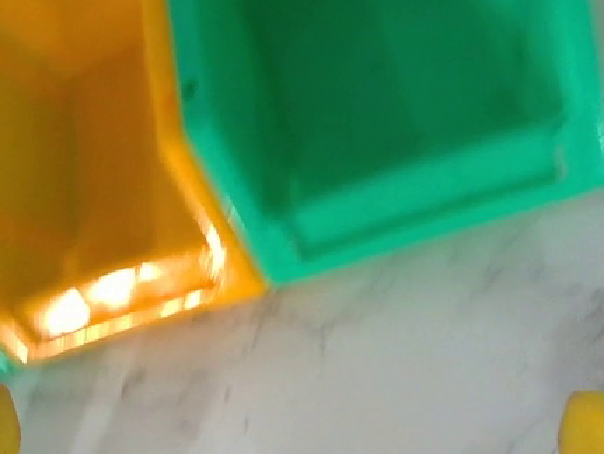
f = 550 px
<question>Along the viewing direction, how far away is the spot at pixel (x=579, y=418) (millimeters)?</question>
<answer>91 mm</answer>
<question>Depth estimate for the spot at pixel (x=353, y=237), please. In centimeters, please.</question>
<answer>19 cm</answer>
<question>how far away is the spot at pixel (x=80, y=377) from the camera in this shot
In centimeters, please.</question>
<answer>26 cm</answer>
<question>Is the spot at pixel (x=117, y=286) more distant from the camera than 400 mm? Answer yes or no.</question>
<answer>No</answer>
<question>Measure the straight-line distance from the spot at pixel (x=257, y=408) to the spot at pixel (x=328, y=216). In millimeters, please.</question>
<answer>89 mm</answer>
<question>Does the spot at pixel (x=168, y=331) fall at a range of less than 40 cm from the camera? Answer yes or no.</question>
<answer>Yes</answer>
